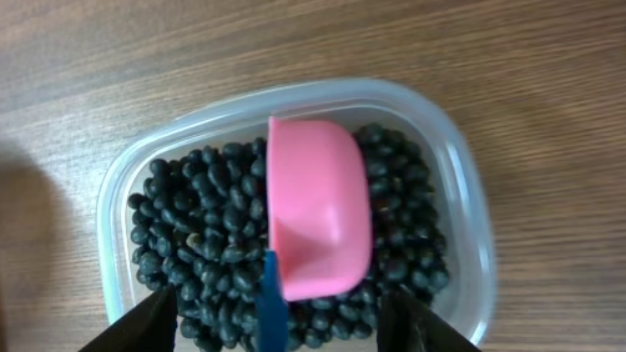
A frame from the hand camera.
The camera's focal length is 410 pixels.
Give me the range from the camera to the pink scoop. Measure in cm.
13.7 centimetres
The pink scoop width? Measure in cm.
3.5 centimetres
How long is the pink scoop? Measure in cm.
6.4 centimetres
